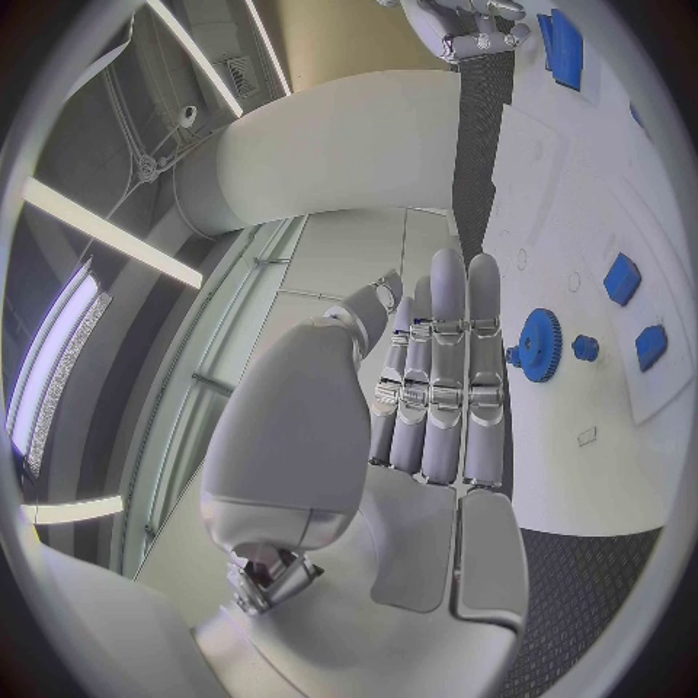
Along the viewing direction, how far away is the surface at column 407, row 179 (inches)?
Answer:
Around 39.3 inches
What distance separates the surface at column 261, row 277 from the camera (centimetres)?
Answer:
Around 182.9 centimetres
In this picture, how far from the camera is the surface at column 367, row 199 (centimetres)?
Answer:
Around 117.9 centimetres
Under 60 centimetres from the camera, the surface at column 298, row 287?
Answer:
No
